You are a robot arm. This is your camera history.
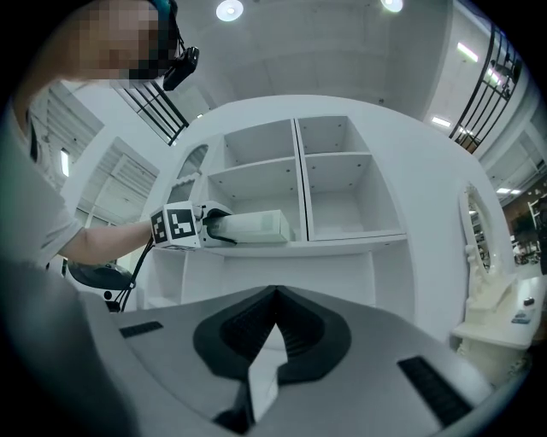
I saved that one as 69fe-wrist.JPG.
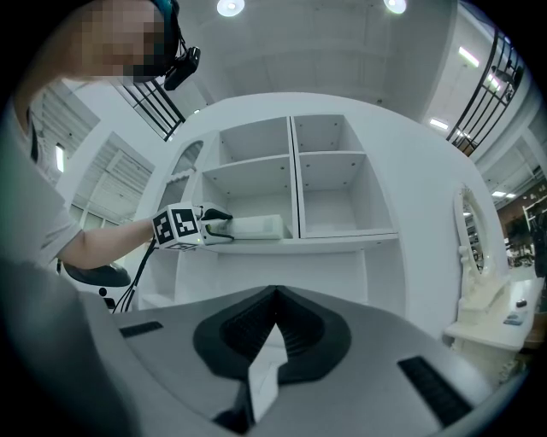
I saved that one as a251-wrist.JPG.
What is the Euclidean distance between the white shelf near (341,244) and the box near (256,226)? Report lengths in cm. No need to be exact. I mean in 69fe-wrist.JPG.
22 centimetres.
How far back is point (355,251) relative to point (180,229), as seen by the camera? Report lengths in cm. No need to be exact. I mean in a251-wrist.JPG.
31 centimetres.
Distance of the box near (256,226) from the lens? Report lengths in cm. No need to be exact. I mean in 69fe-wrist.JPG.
30 centimetres.
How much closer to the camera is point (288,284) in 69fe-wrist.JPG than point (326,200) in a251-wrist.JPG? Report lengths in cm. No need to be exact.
10 centimetres.
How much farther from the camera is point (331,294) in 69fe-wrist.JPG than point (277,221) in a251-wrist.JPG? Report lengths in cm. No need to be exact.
13 centimetres.
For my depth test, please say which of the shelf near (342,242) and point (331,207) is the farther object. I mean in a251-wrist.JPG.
Point (331,207).
